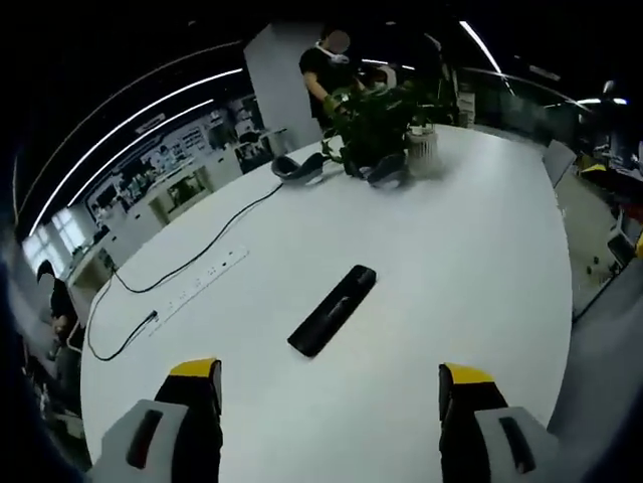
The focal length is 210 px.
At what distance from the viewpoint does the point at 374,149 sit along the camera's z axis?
0.510 meters

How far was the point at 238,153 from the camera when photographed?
2.174 meters

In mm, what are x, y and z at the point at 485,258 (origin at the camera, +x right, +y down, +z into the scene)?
(255, 2, 283)

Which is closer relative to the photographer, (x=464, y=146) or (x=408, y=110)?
(x=408, y=110)

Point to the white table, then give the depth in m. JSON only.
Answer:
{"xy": [462, 252], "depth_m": 0.304}

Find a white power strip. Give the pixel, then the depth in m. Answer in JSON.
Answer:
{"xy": [201, 287], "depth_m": 0.365}

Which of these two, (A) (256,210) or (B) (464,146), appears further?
(B) (464,146)

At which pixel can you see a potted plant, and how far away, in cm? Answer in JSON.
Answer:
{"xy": [382, 116], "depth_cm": 45.1}

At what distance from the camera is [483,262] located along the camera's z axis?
0.279 metres

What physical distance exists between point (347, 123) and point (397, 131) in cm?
13.9

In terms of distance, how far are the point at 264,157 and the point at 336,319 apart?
2743 millimetres

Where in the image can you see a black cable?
(205, 250)

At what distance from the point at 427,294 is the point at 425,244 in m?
0.105

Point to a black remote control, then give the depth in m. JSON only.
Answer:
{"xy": [334, 309], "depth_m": 0.266}

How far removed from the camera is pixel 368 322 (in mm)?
255

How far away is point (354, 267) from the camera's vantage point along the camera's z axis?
12.37 inches

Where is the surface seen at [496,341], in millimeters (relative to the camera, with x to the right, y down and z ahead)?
(204, 105, 187)

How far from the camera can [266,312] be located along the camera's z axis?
296 millimetres

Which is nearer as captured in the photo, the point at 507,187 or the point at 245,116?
the point at 507,187

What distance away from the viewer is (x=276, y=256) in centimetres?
38.7

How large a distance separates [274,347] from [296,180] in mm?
522

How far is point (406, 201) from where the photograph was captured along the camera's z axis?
44.1 centimetres
